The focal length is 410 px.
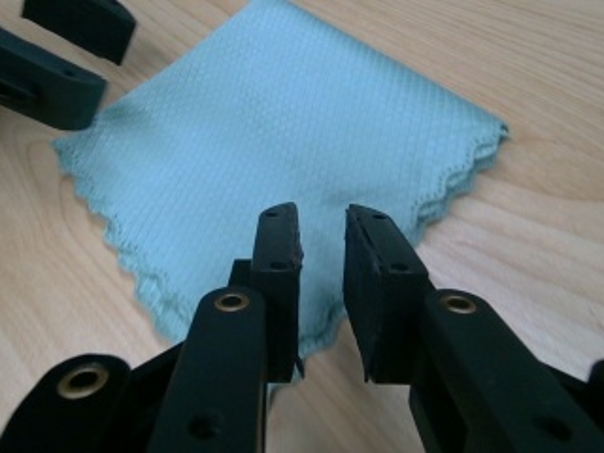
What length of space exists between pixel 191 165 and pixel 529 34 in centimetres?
15.3

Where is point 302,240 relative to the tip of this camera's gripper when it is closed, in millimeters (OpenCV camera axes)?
(-5, -2, 11)

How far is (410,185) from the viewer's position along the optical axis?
0.412 feet

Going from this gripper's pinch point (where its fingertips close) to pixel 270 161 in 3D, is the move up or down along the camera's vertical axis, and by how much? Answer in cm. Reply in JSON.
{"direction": "up", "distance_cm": 3.0}

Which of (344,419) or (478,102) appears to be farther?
(478,102)

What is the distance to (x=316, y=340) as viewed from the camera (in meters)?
0.110

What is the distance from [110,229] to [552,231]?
14.8 cm

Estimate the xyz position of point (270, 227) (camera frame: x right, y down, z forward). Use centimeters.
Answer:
(-0.7, 0.0, 8.7)

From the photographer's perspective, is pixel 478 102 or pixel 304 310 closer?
pixel 304 310

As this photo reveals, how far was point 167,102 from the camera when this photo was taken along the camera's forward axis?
169 mm

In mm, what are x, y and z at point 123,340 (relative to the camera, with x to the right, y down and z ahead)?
(-55, 35, 123)

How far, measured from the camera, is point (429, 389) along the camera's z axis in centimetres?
7.0

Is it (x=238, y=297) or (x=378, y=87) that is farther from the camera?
(x=378, y=87)

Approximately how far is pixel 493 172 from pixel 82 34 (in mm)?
168

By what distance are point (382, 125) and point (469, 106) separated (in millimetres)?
31

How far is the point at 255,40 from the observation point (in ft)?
0.582

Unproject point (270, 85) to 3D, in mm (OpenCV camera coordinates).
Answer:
(-13, -58, 167)

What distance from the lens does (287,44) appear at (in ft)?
0.572

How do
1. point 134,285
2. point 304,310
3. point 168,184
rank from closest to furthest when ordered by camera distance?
point 304,310, point 134,285, point 168,184

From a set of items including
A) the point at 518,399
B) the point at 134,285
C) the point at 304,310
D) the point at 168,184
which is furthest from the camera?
the point at 168,184

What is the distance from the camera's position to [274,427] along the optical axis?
109mm

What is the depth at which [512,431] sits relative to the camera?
4.6 centimetres

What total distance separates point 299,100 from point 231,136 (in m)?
0.030

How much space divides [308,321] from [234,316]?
4.5cm

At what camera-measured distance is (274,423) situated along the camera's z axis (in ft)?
0.359

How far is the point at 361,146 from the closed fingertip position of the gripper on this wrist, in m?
0.046

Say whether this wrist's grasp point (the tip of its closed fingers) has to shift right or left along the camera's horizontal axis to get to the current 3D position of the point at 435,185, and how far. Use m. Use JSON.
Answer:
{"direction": "right", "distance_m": 0.036}
